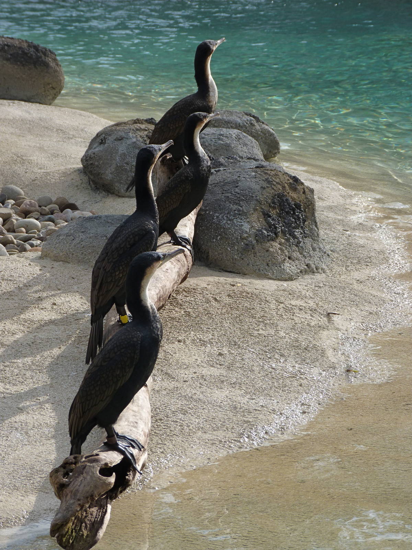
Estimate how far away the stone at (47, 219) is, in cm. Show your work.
Edges: (38, 220), (55, 221)
Real span ≈ 6.9 cm
Span in the image = √((55 − 38)² + (221 − 220)²) = 17 px
Focal length ≈ 2680 px
Distance from the camera = focal length × real span ÷ span in the image = 2680 × 6.9 ÷ 17 = 1087.8 cm
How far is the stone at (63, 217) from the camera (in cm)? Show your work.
Edges: (53, 215), (72, 213)
Real span ≈ 7.8 cm
Span in the image = √((72 − 53)² + (215 − 213)²) = 19 px
Distance from the camera = focal length × real span ÷ span in the image = 2680 × 7.8 ÷ 19 = 1100.2 cm
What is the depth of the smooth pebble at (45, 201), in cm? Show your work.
Edges: (36, 200), (52, 200)
Real span ≈ 6.9 cm
Span in the image = 52 − 36 = 16 px
Distance from the camera = focal length × real span ÷ span in the image = 2680 × 6.9 ÷ 16 = 1155.8 cm
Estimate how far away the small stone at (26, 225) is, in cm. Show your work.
Edges: (13, 226), (40, 225)
Real span ≈ 10.6 cm
Span in the image = √((40 − 13)² + (226 − 225)²) = 27 px
Distance from the camera = focal length × real span ÷ span in the image = 2680 × 10.6 ÷ 27 = 1052.1 cm
